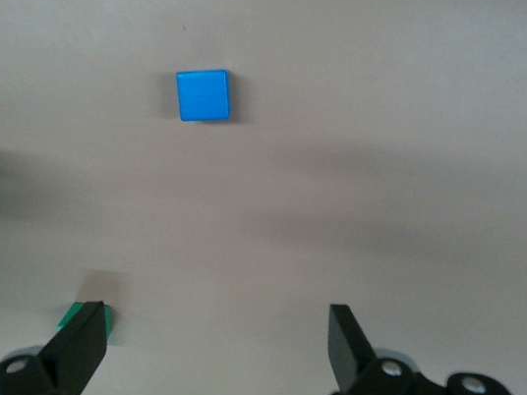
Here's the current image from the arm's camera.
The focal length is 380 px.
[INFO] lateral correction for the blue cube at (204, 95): left
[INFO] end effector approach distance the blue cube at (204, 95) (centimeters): 23.4
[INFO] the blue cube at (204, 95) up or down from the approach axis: up
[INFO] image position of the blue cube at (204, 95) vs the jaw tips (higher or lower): higher
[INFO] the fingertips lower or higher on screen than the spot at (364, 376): higher
